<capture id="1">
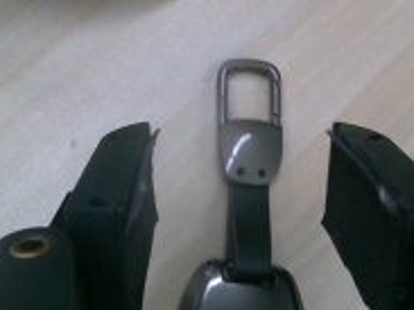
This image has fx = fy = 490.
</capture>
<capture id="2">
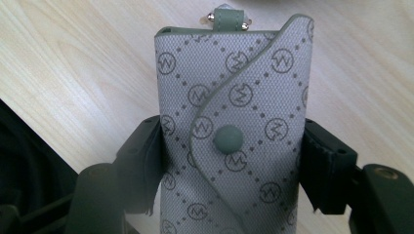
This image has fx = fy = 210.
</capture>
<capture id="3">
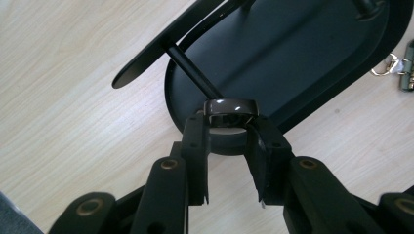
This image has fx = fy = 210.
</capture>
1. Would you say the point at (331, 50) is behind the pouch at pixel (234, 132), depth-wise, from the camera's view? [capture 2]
yes
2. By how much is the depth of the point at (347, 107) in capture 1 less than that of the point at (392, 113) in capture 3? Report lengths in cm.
10.0 cm
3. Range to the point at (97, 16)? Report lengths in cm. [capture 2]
15.0 cm
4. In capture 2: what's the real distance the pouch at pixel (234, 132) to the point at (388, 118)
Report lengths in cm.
13.7 cm
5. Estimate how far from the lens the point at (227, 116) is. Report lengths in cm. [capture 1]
16.1 cm
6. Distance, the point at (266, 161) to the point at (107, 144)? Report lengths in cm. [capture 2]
13.9 cm
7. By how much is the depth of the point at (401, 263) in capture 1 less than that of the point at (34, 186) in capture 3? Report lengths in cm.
19.7 cm
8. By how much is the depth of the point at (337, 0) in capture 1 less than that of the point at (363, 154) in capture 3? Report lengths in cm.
10.1 cm
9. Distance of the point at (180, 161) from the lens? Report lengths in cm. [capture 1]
16.2 cm
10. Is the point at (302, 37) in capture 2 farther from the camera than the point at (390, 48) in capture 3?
no
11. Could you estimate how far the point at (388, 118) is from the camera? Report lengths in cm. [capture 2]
14.4 cm
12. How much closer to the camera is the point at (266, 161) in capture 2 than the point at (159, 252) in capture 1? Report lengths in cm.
8.4 cm
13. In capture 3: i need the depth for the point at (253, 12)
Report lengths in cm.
24.7 cm
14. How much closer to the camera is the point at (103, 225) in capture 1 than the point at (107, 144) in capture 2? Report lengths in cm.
9.6 cm
